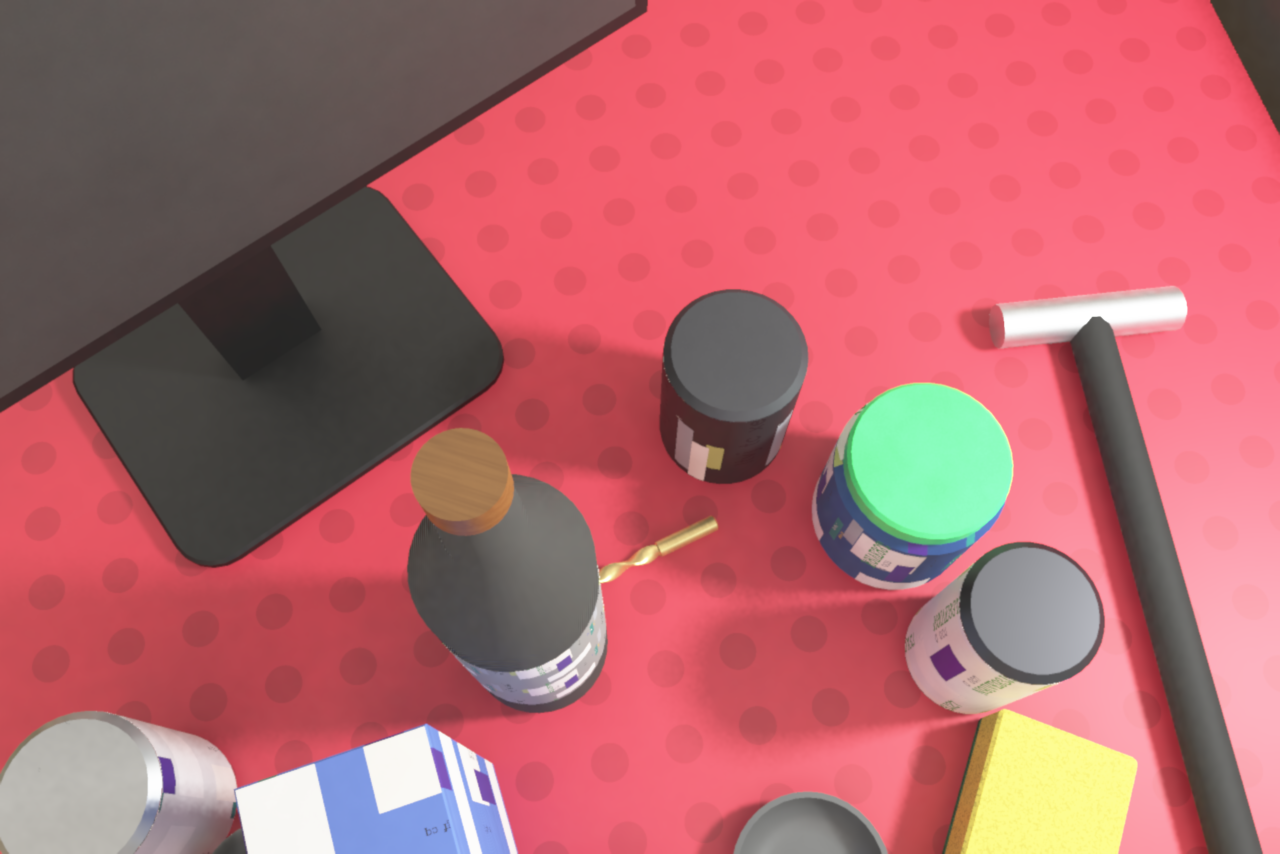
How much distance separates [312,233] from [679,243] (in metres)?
0.230

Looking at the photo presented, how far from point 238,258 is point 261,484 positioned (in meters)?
0.146

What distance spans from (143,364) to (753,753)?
0.422 metres

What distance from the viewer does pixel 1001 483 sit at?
0.553 meters

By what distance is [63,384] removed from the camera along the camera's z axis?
26.92 inches

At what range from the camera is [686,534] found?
0.642 metres

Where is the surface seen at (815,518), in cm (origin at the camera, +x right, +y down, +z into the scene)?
(9.9, 5.2, 63.9)

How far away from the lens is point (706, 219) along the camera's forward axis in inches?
28.52

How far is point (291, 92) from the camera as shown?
0.499 m

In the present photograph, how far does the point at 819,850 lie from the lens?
588 mm

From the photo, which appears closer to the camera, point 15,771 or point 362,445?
point 15,771

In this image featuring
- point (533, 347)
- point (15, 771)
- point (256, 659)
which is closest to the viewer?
point (15, 771)

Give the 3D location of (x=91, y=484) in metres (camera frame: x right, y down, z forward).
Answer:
(-0.320, 0.034, 0.662)

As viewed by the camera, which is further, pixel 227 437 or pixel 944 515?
pixel 227 437

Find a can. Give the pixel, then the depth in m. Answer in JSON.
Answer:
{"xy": [1005, 629], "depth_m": 0.510}

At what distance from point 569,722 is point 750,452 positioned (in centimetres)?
17.6

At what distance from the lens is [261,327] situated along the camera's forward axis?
0.643 meters

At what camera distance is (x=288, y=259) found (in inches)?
27.66
